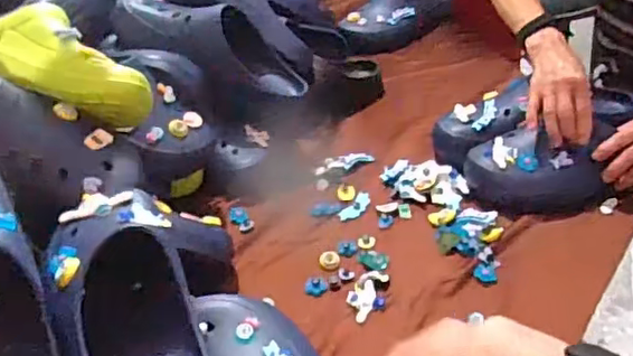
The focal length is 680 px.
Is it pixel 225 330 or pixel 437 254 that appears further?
pixel 437 254

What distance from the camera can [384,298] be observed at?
2.506 ft

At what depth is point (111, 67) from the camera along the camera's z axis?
0.734 metres

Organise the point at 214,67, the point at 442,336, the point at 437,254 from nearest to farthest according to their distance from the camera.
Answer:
the point at 442,336 < the point at 437,254 < the point at 214,67

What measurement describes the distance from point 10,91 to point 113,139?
108 mm

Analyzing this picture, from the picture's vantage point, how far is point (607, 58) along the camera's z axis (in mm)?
1108

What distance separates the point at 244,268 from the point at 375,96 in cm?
45.5

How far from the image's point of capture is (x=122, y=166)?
0.707m

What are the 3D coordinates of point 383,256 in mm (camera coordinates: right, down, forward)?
(80, 95, 818)

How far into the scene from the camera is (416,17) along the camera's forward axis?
4.197 ft

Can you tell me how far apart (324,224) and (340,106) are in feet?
0.963

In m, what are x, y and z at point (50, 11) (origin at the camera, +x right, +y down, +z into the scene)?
(-0.303, -0.190, 0.779)

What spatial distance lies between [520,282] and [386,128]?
15.82 inches

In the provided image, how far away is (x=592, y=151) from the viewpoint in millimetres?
847

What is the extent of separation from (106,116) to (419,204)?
41.3 cm

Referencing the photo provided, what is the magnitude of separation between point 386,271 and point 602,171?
1.011 feet

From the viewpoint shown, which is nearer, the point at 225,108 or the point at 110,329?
the point at 110,329

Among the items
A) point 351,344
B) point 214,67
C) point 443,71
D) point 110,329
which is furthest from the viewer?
point 443,71

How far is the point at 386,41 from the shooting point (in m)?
1.258

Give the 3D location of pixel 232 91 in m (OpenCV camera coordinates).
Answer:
(-0.117, -0.120, 0.942)

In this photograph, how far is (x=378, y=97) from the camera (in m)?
1.163

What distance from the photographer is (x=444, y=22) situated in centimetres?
134.0

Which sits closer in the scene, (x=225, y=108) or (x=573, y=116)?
(x=573, y=116)
